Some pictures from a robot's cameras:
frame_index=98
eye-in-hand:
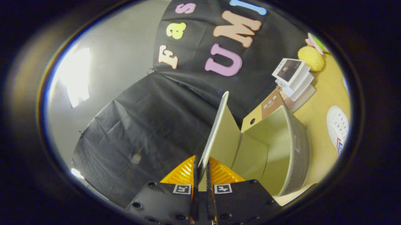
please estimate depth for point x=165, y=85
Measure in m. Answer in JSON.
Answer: {"answer_m": 1.096}
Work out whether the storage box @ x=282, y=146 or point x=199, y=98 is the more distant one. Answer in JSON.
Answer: {"answer": "point x=199, y=98"}
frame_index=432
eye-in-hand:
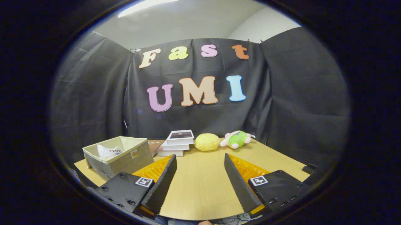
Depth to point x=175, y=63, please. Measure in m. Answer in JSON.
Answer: {"answer_m": 1.017}
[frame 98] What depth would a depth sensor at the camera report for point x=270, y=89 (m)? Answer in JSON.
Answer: {"answer_m": 0.775}
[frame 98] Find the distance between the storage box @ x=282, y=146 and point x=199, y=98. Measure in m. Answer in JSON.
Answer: {"answer_m": 0.976}
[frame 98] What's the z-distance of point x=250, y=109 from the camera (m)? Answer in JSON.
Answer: {"answer_m": 1.049}
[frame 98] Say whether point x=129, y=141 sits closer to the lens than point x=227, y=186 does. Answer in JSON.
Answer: {"answer": false}
